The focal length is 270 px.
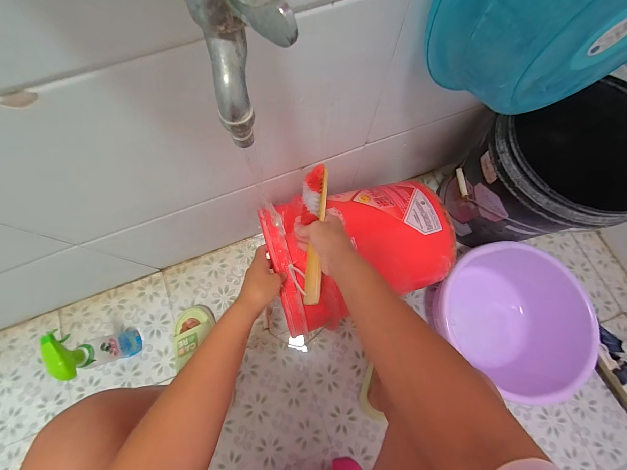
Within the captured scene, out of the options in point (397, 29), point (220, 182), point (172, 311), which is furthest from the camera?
point (172, 311)

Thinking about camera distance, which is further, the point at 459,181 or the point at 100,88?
the point at 459,181

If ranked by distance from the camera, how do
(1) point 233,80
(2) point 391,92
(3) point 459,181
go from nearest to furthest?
(1) point 233,80 → (2) point 391,92 → (3) point 459,181

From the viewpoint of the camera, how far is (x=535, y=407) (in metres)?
0.720

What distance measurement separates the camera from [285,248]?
0.478m

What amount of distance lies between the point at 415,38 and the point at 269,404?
0.836m

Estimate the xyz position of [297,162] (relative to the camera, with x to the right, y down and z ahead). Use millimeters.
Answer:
(-31, -147, 539)

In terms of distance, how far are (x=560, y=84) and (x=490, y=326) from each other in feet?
2.151

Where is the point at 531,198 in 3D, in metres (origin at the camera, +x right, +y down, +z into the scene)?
(0.413, -0.069, 0.504)

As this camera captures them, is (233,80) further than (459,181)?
No

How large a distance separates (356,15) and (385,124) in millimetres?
249

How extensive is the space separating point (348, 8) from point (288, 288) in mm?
397

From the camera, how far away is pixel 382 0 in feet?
0.969

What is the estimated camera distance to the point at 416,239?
0.549m

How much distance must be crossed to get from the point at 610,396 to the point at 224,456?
1044 millimetres

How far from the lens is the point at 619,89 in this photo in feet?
1.837

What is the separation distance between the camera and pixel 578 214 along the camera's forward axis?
490 mm

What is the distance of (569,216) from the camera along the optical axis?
0.493 metres

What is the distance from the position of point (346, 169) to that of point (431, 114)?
21.3cm

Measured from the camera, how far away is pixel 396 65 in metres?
0.391

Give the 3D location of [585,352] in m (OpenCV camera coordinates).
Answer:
(0.637, 0.275, 0.625)

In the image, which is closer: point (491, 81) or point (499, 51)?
point (499, 51)

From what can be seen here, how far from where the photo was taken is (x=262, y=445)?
0.686 m
